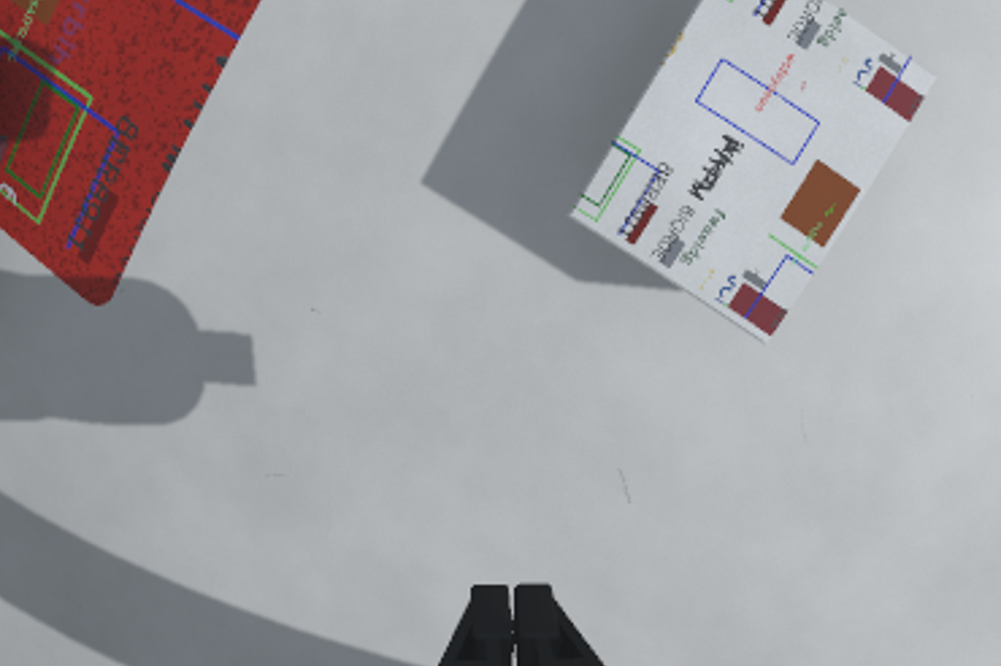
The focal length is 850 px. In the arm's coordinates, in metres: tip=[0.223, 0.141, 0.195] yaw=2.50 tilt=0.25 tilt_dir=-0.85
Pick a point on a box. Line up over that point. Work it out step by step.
Box: pixel (753, 142)
Going straight down, the gripper lands at: (592, 375)
Error right in the image ≈ 0.044 m
Error up in the image ≈ 0.082 m
Image right, in the arm's axes = (cos(yaw), sin(yaw)) = (cos(2.50), sin(2.50)) = (-0.801, 0.598)
Image up, in the arm's axes = (-sin(yaw), cos(yaw)) = (-0.598, -0.801)
Move = error right * image right + error up * image up = 0.044 * (-0.801, 0.598) + 0.082 * (-0.598, -0.801) = (-0.084, -0.039) m
Target = tip + move = (0.223, 0.141) + (-0.084, -0.039) = (0.139, 0.102) m
Distance to move = sqrt((-0.084)^2 + (-0.039)^2) = 0.093 m
Lined up already (within 0.02 m)? 0.093 >= 0.02, so no
